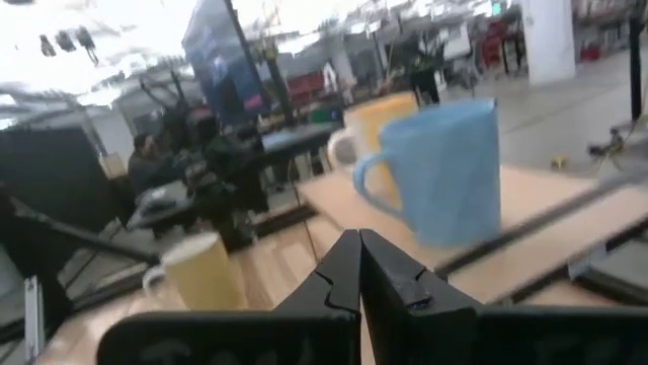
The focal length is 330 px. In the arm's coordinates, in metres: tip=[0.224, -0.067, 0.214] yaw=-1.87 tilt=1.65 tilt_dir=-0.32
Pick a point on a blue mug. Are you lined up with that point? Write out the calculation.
Blue mug: pixel (444, 166)
Spot straight below the gripper: below the image
Gap right in the image ≈ 0.069 m
Gap up in the image ≈ 0.120 m
Image right, in the arm's axes = (cos(yaw), sin(yaw)) = (cos(-1.87), sin(-1.87)) = (-0.295, -0.956)
Image up, in the arm's axes = (-sin(yaw), cos(yaw)) = (0.956, -0.295)
Move = gap right × image right + gap up × image up = 0.069 × (-0.295, -0.956) + 0.120 × (0.956, -0.295) = (0.094, -0.101) m
Goal = tip + move = (0.224, -0.067) + (0.094, -0.101) = (0.318, -0.168) m
Distance to move = √(0.094² + (-0.101)²) = 0.138 m
Lined up (within 0.02 m)? 0.138 ≥ 0.02, so no
